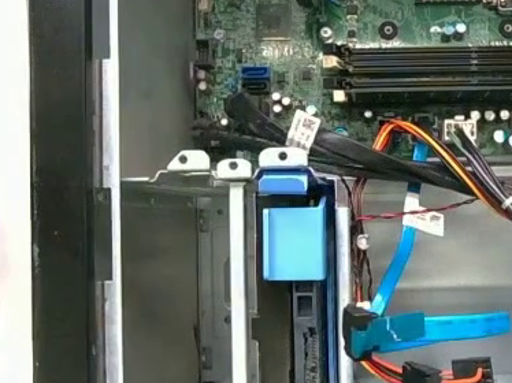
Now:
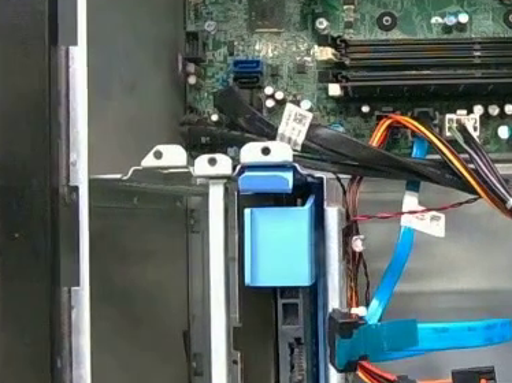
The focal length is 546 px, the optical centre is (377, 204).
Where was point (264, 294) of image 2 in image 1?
[281, 288]
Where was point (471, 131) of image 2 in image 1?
[469, 136]
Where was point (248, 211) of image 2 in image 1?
[266, 211]
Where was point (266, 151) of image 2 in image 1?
[283, 155]
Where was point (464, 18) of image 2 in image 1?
[462, 28]
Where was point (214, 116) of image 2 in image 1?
[223, 121]
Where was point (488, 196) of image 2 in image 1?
[484, 197]
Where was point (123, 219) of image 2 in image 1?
[142, 219]
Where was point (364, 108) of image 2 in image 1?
[367, 113]
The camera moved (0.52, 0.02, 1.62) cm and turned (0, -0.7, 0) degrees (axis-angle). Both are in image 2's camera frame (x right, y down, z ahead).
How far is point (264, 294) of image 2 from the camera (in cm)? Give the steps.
Same point in image 1: (281, 288)
Lens distortion: small
With the camera's turn undone = (281, 288) rotated by (0, 0.7, 0) degrees = (288, 288)
Disparity in x = 288 - 264 = 24 px
Pixels from centre = 288 - 377 = -89 px
Depth = (focal length * move right - pixels from centre * move ahead) / disparity = (546 * 0.52 - (-89) * 1.62) / 24 = (283.92 - (-144.18)) / 24 = 428.1 / 24 = 17.8 cm
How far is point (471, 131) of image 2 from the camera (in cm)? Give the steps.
Same point in image 1: (469, 136)
Lens distortion: small
With the camera's turn undone = (469, 136) rotated by (0, 0.7, 0) degrees = (476, 136)
Disparity in x = 476 - 471 = 5 px, too small to triangulate
Estimated depth: about 29.0 cm
